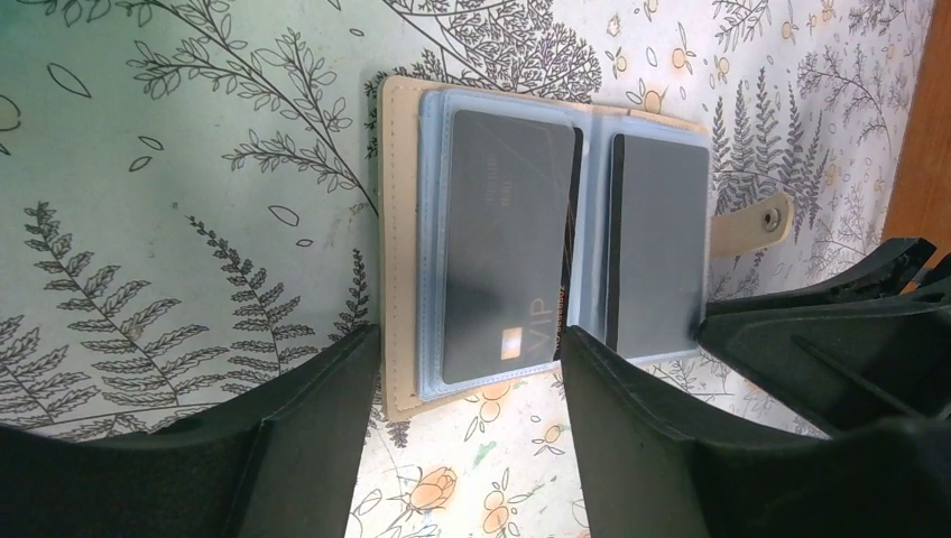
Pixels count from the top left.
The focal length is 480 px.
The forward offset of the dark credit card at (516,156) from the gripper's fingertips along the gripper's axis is 0.05 m.
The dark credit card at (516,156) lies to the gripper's right.
